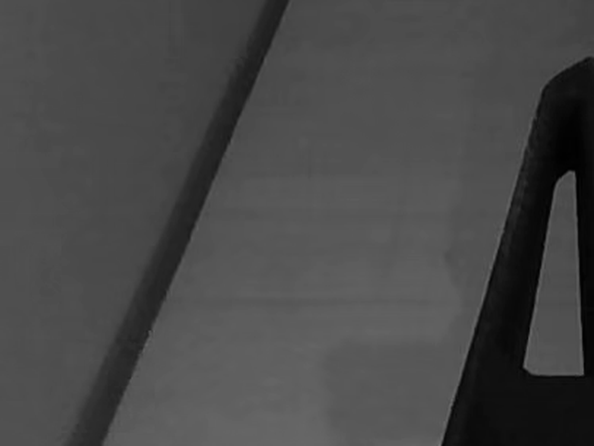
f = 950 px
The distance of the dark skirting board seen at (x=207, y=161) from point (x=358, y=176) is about 19.1 cm.
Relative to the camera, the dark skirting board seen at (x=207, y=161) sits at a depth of 124.3 cm.
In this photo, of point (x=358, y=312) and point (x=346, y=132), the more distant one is point (x=346, y=132).
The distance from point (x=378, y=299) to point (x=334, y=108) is 31.6 cm.
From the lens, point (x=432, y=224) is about 110.5 cm away.
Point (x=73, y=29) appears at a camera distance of 99.0 cm.
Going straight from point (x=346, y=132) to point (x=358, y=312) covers 27.8 cm.
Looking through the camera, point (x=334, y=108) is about 127.3 cm away.
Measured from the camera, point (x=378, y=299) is 106.2 cm away.
